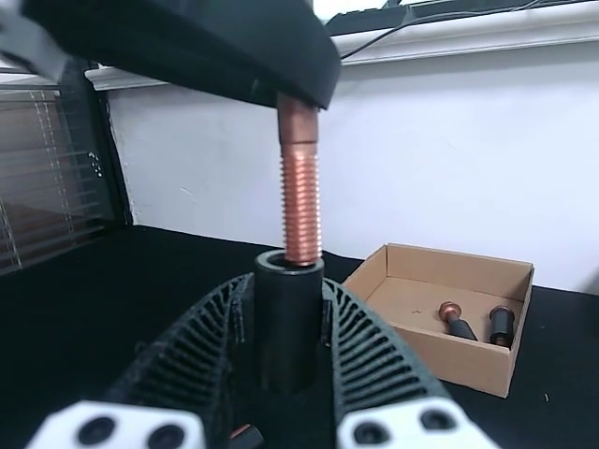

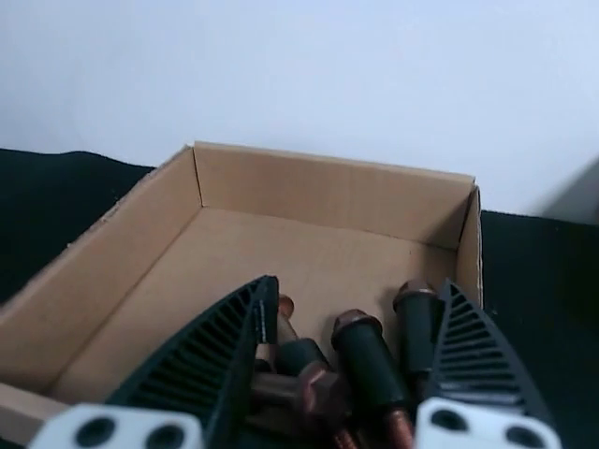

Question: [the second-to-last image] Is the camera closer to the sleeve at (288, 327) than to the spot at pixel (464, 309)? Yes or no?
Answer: yes

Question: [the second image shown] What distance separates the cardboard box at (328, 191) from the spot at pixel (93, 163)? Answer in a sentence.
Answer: I'd say 0.175 m.

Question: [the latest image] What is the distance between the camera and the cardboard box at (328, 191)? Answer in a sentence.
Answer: The depth is 0.218 m.

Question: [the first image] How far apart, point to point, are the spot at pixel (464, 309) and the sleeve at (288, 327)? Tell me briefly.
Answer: roughly 0.339 m

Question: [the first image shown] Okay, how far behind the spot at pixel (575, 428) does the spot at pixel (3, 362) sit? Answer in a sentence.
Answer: Depth difference is 0.124 m.

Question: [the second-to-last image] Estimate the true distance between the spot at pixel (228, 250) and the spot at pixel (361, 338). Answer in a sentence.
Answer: I'd say 0.535 m.

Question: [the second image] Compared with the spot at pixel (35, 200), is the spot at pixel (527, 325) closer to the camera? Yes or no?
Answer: yes

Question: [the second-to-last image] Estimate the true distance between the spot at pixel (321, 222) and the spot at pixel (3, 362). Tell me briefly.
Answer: Around 0.369 m, point to point.

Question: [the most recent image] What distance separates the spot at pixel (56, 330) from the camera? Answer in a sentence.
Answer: I'd say 0.159 m.

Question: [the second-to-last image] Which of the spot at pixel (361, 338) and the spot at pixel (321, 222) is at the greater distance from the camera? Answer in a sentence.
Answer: My answer is the spot at pixel (321, 222).

